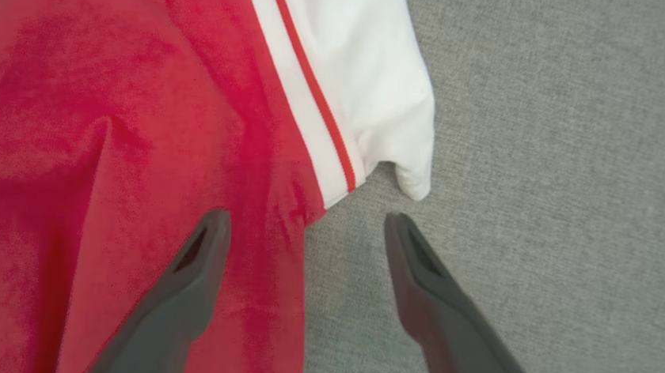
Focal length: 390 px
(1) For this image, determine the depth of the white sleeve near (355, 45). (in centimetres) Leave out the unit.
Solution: 14.1
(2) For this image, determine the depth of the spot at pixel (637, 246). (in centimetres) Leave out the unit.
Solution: 16.9
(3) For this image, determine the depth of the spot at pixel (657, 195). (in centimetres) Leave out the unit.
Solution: 17.1
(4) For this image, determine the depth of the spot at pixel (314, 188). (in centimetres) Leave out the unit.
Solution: 13.7
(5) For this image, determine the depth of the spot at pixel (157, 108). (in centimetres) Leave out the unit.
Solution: 11.8
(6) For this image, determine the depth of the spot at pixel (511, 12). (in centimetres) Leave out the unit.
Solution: 16.8
